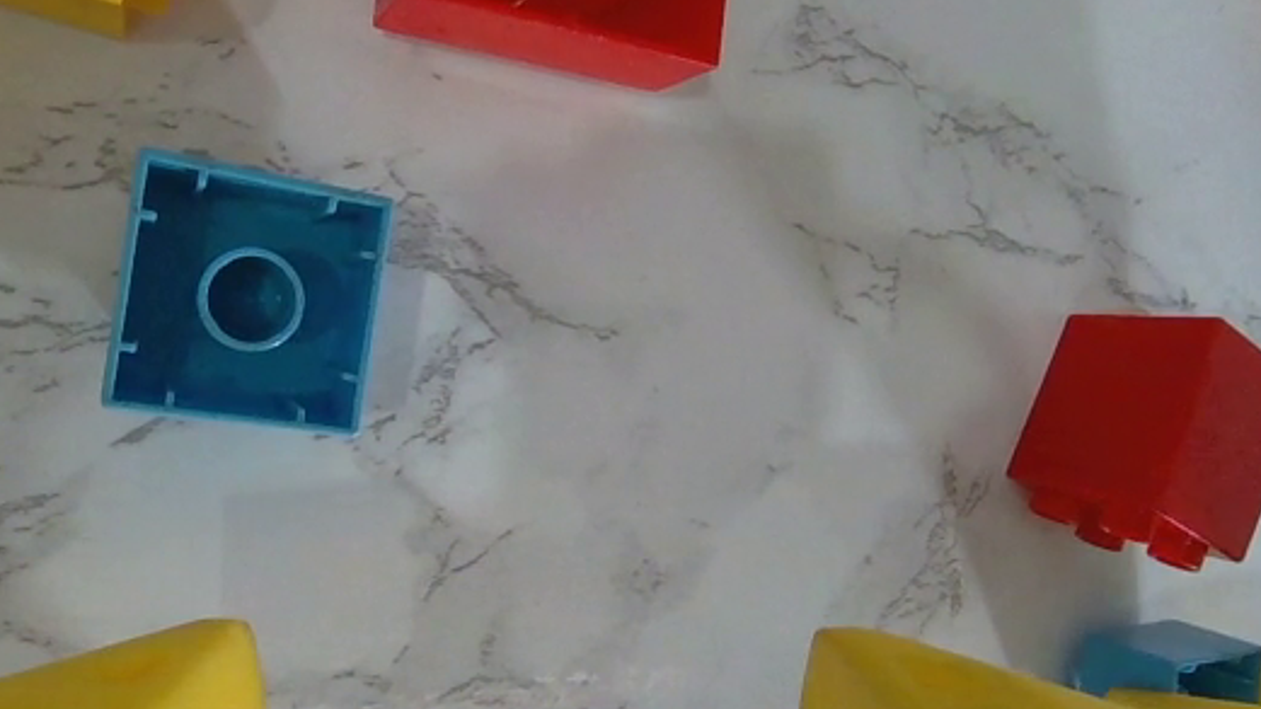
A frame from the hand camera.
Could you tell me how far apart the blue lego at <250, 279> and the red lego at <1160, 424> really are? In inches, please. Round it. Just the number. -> 6
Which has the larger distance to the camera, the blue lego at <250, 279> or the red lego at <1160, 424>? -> red lego
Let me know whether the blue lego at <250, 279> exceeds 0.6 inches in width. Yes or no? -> Yes.
